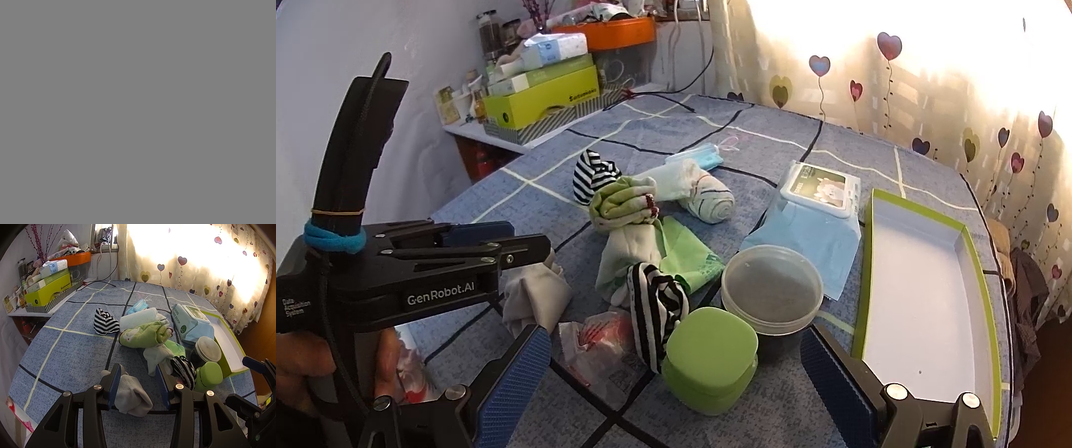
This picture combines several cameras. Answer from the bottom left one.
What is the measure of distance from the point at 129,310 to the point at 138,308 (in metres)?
0.035

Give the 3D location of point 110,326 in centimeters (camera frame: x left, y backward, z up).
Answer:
(6.8, -26.3, 3.3)

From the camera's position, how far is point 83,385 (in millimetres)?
168

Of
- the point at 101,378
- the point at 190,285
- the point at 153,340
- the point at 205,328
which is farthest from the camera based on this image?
the point at 190,285

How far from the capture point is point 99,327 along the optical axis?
9.86 inches

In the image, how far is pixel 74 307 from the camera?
1.112ft

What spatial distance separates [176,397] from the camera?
6.9 centimetres

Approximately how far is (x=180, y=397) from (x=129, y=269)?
676 millimetres

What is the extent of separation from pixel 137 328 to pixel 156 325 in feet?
0.208

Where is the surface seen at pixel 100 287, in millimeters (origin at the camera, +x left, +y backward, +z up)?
(190, -476, 269)

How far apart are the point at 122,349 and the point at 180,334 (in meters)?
0.163

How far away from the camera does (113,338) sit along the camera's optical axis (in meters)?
0.258

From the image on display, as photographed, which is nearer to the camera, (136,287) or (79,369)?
(79,369)

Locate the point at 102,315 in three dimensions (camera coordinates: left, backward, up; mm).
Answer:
(91, -260, 64)

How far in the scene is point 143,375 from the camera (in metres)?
0.200

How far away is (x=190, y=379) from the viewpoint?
0.160 metres

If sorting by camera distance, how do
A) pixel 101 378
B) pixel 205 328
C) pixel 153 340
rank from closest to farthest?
pixel 153 340, pixel 101 378, pixel 205 328

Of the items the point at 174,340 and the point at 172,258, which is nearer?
the point at 174,340

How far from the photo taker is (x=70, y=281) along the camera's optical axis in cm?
48.1

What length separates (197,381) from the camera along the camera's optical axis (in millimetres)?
166

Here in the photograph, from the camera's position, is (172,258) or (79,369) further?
(172,258)

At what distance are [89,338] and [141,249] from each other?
1.950 feet

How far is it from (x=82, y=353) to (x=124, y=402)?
0.147 m
